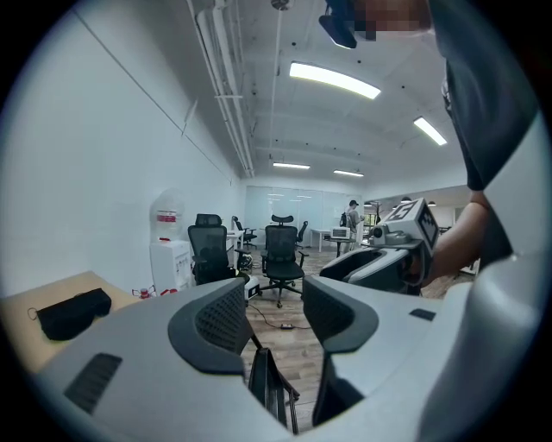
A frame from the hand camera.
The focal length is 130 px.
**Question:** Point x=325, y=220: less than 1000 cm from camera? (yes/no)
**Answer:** Yes.

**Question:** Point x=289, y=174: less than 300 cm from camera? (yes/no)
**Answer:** No.

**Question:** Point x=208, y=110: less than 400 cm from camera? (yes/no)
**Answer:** Yes.

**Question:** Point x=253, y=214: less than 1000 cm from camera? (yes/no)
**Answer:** Yes.

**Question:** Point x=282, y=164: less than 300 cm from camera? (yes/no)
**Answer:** No.

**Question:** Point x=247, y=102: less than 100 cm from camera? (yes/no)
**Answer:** No.

